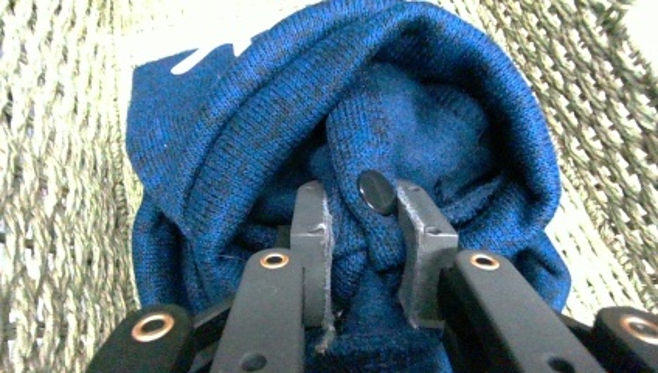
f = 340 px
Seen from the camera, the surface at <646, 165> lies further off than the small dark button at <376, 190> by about 7.9 cm.
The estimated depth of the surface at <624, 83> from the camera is 16.6 cm.
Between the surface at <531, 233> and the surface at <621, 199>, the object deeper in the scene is the surface at <621, 199>.
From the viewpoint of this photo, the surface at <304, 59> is 8.5 cm away.
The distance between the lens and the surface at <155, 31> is 22.1 cm.
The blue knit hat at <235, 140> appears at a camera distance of 8.6 cm.
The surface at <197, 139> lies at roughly 8.5 cm from the camera.
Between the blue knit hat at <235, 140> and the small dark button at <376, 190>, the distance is 3.8 cm.
